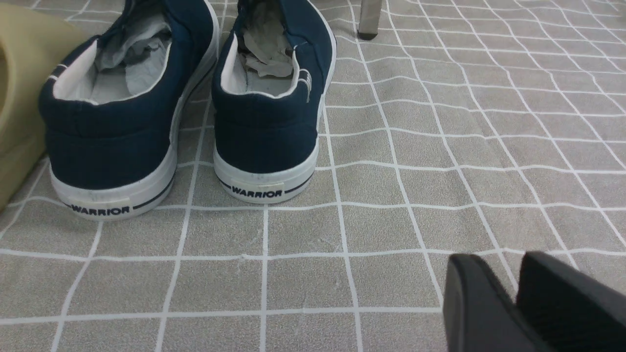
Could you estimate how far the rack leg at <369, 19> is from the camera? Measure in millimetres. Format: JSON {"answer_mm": 467}
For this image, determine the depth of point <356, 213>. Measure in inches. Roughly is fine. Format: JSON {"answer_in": 11}
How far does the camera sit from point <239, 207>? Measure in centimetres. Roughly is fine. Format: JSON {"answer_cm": 29}
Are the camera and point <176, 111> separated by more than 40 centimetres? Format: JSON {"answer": false}
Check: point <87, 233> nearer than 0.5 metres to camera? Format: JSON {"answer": true}
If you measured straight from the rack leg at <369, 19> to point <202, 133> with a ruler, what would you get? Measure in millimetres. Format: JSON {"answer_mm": 234}
